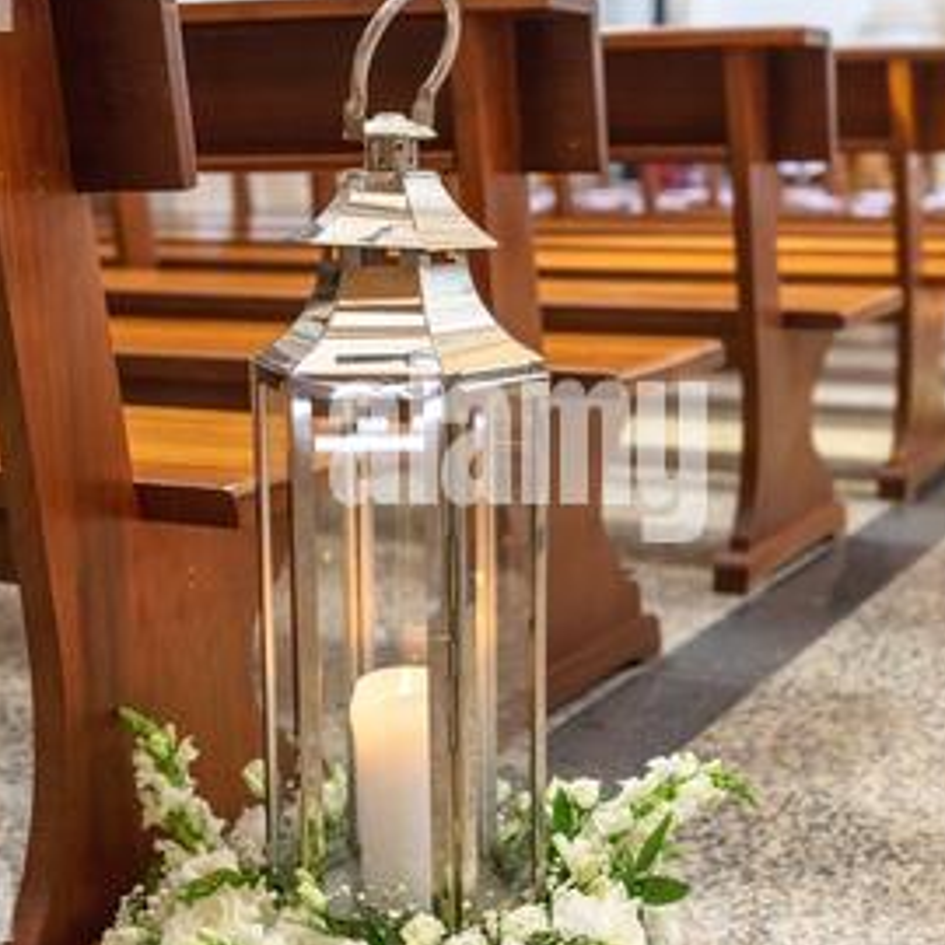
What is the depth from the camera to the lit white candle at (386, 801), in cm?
167.1
